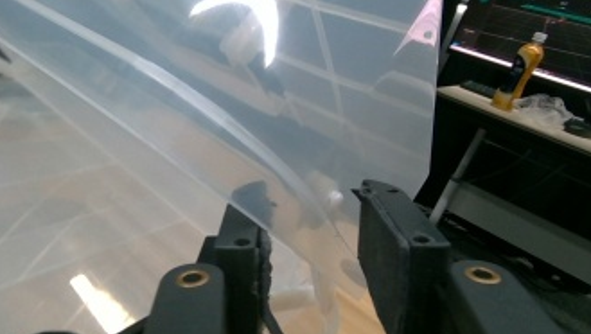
What's nearer the camera in this picture, pixel (532, 311) or pixel (559, 43)?
Answer:
pixel (532, 311)
Now find how far pixel (559, 43) is from pixel (532, 311). Report lengths in meters.
Answer:
1.59 meters
Order pixel (482, 72) and pixel (502, 259) by distance to the camera: which is closest?
Answer:
pixel (482, 72)
Check whether the distance from the camera to pixel (502, 38) exceeds 0.8 meters.
Answer:
yes
Using depth, how far is pixel (482, 72) from pixel (502, 259) (meters)?
Answer:
0.91 meters
I want to know how far pixel (476, 166) is from pixel (502, 38). Report lengths in meters.
Answer:
0.53 meters
